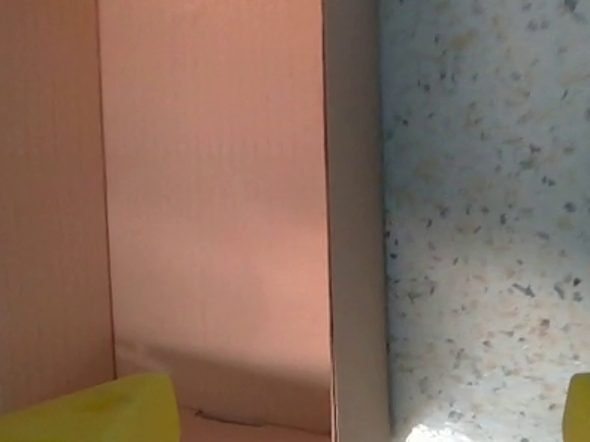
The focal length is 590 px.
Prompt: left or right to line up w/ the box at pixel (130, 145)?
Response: Left.

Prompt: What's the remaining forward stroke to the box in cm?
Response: 11.0 cm.

